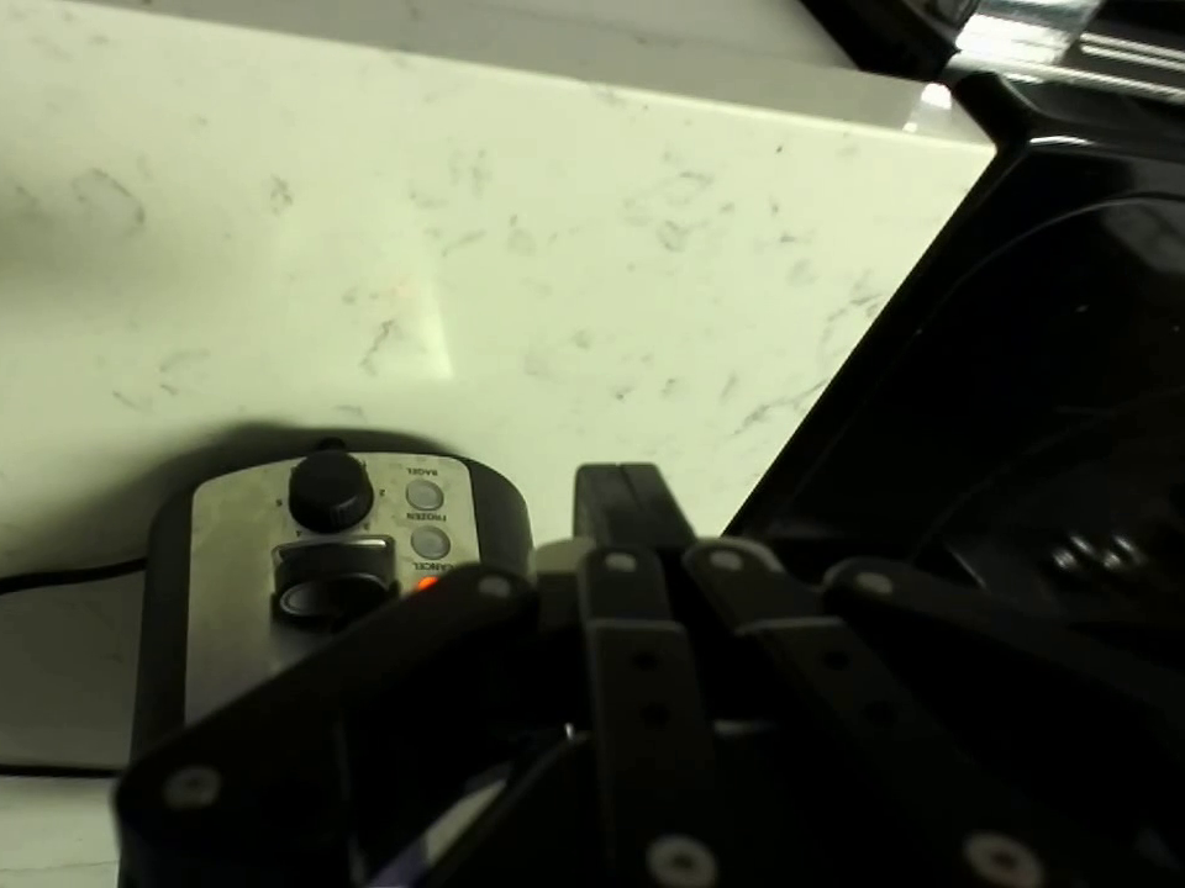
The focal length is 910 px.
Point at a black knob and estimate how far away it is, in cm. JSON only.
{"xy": [328, 482], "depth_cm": 30.9}
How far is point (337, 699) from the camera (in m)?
0.099
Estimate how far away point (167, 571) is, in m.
0.325
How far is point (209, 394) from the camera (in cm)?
32.4
